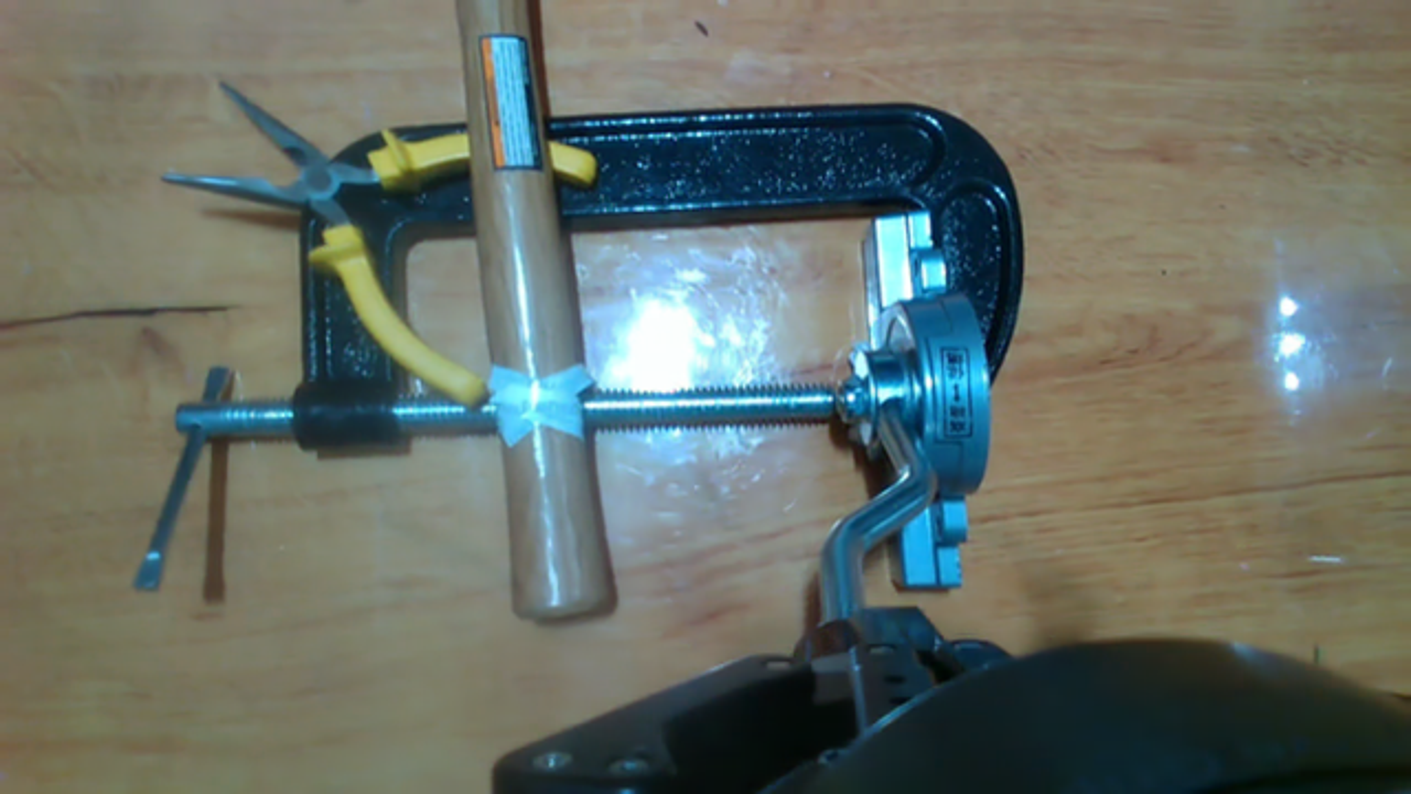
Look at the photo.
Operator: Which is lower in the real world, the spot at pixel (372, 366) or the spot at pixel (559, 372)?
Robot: the spot at pixel (372, 366)
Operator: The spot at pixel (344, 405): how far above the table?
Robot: 3 cm
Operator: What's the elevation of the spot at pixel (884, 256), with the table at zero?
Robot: 3 cm
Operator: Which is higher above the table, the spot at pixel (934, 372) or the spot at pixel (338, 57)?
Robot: the spot at pixel (934, 372)
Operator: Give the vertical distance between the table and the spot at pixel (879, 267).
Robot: 3 cm
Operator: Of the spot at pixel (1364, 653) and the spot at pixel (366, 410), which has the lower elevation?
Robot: the spot at pixel (1364, 653)
